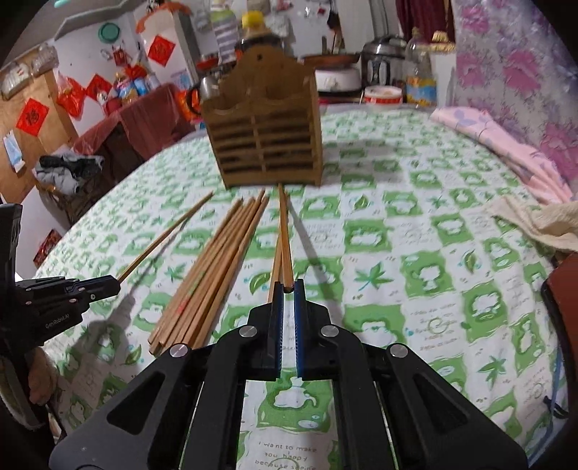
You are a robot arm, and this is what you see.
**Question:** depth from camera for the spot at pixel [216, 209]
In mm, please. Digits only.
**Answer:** 279

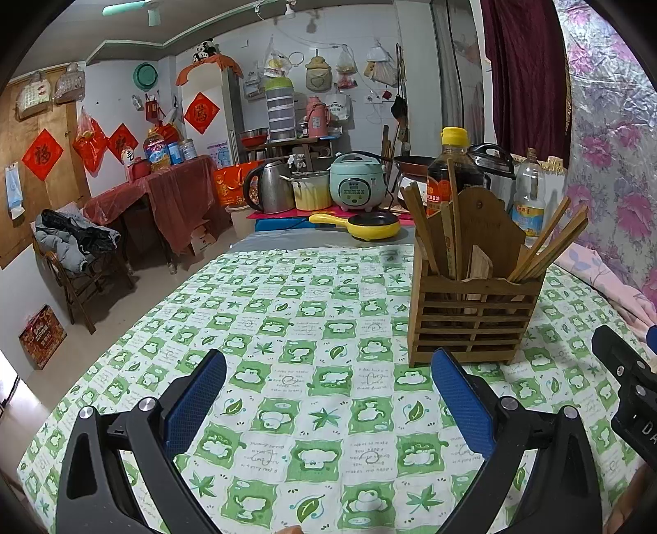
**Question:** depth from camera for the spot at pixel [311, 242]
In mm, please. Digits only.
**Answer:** 685

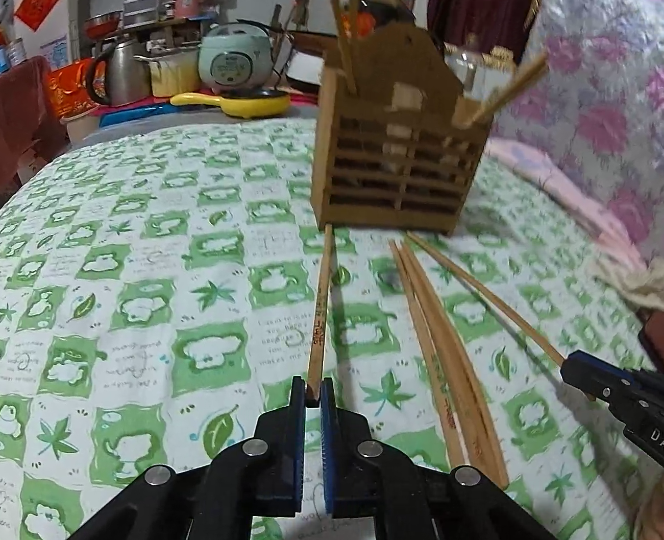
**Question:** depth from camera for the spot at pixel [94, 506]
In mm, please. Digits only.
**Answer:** 80

